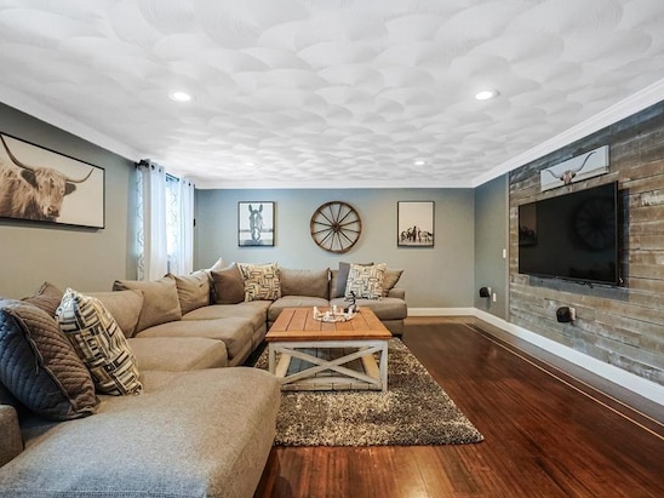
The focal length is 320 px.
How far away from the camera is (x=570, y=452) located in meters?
1.75

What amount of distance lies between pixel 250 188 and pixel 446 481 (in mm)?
4890

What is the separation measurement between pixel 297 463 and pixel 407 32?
2350 millimetres

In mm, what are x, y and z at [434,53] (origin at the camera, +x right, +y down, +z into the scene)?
(606, -1151, 1883)

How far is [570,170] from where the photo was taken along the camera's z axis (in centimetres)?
316

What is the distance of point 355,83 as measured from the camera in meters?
2.23

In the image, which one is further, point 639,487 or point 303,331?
point 303,331

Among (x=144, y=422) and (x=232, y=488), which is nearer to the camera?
(x=232, y=488)

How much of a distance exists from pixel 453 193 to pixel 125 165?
477cm

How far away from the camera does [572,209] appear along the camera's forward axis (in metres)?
3.04

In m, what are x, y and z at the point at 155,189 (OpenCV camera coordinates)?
(-2.24, -0.76, 4.19)

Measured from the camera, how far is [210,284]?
3.94 meters

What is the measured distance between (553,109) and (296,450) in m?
3.16

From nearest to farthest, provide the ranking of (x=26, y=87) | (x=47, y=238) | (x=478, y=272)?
(x=26, y=87) < (x=47, y=238) < (x=478, y=272)

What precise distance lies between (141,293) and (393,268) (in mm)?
3846

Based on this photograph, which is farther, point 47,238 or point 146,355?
point 47,238

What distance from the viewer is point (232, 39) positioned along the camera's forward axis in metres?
1.79

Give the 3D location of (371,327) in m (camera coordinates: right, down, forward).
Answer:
(0.32, 0.63, 2.60)

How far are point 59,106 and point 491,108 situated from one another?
351cm

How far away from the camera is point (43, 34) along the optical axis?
5.81 feet

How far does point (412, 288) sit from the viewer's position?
5470 millimetres

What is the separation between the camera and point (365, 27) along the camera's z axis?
5.46ft

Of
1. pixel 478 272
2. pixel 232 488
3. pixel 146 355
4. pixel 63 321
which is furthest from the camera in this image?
pixel 478 272
